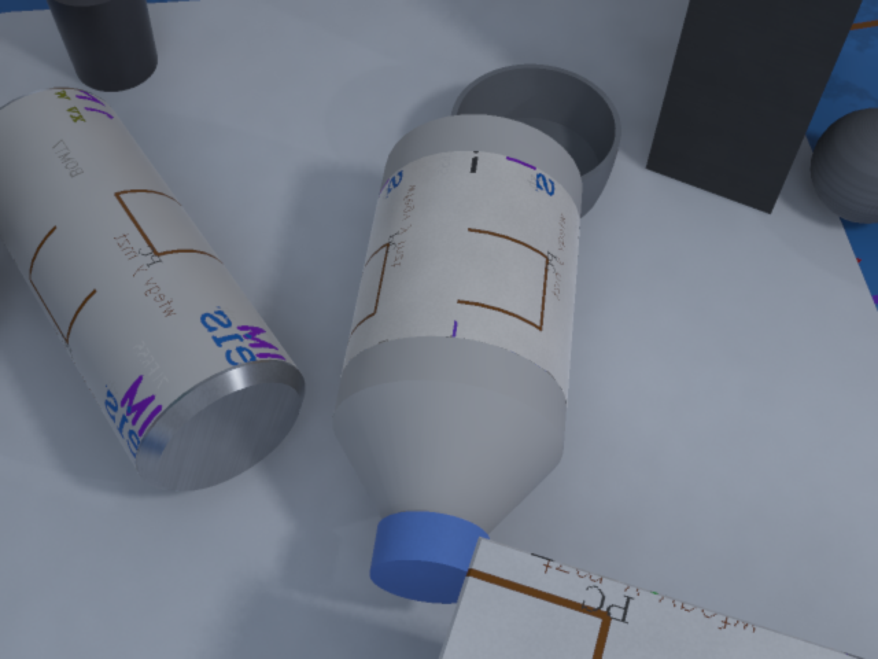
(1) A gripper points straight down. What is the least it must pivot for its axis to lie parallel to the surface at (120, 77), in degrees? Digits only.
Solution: 3
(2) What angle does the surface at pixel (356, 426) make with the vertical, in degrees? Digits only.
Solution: 24
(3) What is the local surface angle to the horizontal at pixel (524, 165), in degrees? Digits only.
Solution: 23
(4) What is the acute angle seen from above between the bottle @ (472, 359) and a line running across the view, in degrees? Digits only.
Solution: 83
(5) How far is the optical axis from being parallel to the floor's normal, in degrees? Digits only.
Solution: 33
